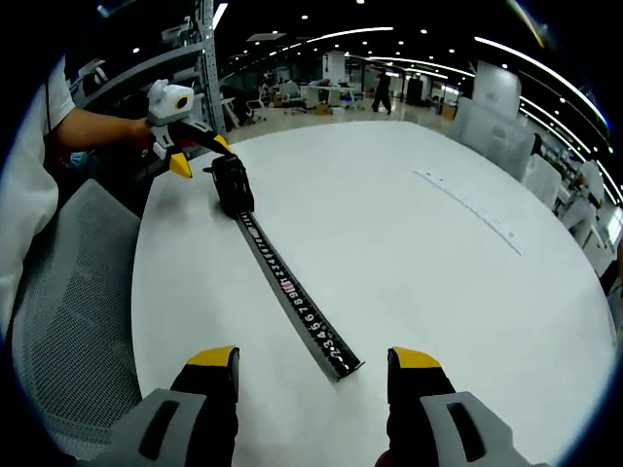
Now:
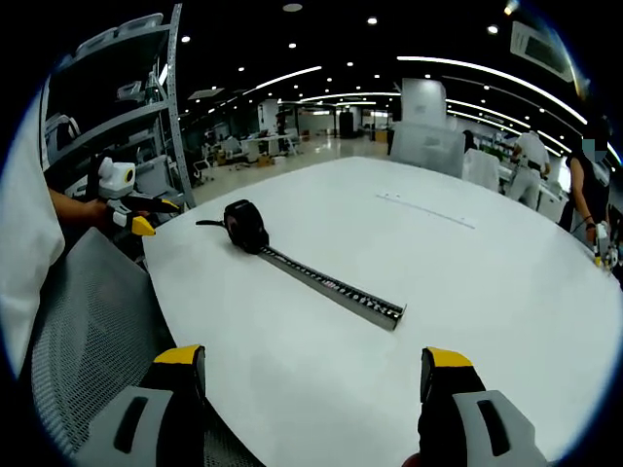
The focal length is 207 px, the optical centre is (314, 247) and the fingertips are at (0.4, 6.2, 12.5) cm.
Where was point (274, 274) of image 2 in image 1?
[240, 251]
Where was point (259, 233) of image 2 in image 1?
[243, 195]
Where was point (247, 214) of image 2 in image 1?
[233, 174]
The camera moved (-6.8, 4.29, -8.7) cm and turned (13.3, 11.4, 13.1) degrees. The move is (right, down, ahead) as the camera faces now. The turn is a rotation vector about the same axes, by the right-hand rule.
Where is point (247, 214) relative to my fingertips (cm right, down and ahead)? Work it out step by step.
In image 1: (233, 174)
Lens distortion: too large to triangulate
Depth by eye ≈ 33.7 cm
Right of the camera ≈ -11.3 cm
Down from the camera ≈ -5.6 cm
Offset = (right, down, depth) − fingertips = (-11.3, -5.6, 33.7) − (0.4, 6.2, 12.5) = (-11.7, -11.8, 21.2) cm
Is that point where the fingertips would close? no
